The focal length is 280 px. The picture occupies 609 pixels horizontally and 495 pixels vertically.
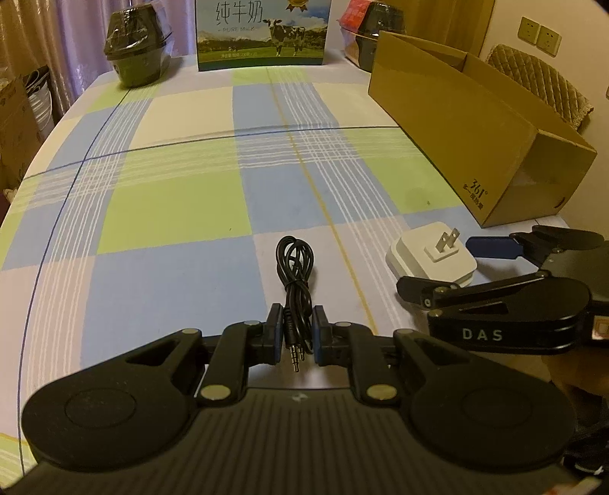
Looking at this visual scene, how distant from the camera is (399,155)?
0.337m

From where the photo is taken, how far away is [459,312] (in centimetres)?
12.2

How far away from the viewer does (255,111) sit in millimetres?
377

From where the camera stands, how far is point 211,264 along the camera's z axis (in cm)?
21.4

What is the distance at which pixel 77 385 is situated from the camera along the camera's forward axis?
49 millimetres

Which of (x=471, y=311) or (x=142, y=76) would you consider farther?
(x=142, y=76)

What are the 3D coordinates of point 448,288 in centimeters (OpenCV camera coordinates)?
(8.7, 2.7, 14.7)

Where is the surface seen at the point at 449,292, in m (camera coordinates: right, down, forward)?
(0.084, 0.028, 0.142)

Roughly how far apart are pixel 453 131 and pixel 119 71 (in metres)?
0.574

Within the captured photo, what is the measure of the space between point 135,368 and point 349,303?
0.528 ft

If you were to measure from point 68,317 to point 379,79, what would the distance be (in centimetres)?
52.0

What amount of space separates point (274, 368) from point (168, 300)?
0.091 meters

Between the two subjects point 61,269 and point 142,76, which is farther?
point 142,76

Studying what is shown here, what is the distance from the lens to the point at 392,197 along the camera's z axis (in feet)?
0.923

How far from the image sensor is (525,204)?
24.9cm

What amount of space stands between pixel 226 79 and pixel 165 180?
0.303 m

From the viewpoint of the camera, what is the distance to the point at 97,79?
0.492 metres

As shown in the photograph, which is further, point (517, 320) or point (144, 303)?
point (144, 303)

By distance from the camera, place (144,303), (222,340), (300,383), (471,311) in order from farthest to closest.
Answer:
(144,303) > (300,383) > (471,311) > (222,340)

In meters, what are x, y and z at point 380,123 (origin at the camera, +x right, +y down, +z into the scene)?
(0.122, -0.178, 0.388)

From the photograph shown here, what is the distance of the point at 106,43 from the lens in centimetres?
33.9

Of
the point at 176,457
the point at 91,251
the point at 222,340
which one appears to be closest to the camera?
the point at 176,457

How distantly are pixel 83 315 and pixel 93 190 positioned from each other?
0.159 meters
